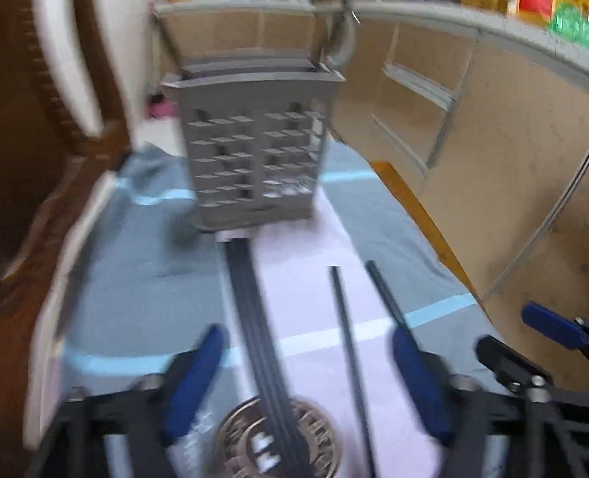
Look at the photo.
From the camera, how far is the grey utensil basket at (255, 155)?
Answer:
9.5 in, roughly.
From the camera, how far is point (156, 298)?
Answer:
8.7 in, roughly.
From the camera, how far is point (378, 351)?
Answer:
7.9 in, roughly.
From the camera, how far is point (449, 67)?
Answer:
23.1 in, roughly.
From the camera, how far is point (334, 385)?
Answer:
7.1 in, roughly.
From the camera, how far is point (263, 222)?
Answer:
11.7 in, roughly.
